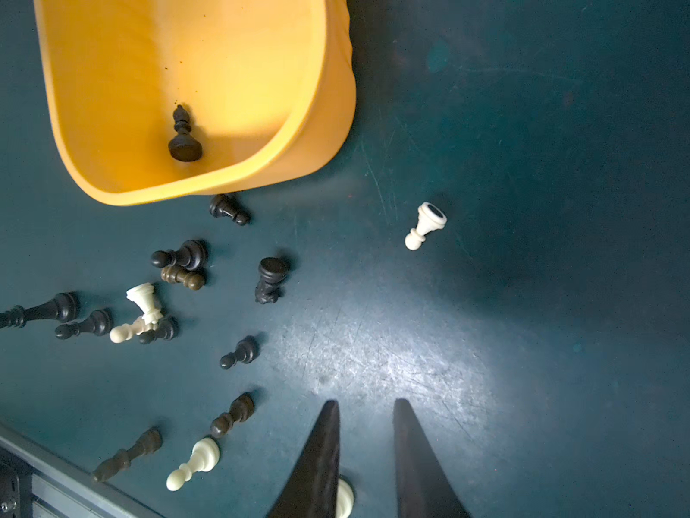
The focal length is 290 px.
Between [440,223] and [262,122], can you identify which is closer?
[440,223]

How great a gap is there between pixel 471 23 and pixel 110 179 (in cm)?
21.0

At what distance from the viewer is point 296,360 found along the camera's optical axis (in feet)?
0.654

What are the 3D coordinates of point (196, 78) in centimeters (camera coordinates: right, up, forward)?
(-10.4, 11.8, 20.7)

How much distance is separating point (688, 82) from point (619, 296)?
9.1 cm

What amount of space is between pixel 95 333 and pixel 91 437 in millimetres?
106

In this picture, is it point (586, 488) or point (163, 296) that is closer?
point (586, 488)

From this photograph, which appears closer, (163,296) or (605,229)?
(605,229)

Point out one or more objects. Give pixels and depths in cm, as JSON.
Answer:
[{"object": "mat", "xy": [565, 223], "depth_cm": 13.8}]

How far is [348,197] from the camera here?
178 millimetres

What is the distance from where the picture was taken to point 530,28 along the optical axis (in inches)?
5.44

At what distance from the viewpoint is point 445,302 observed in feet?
0.530

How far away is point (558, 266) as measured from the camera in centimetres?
14.0

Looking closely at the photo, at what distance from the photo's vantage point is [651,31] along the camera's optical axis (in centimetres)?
12.2

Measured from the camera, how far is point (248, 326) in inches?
8.37

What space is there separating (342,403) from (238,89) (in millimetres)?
206

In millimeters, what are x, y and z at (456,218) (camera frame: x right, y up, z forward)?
(62, 21, 156)

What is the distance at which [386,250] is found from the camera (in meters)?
0.172
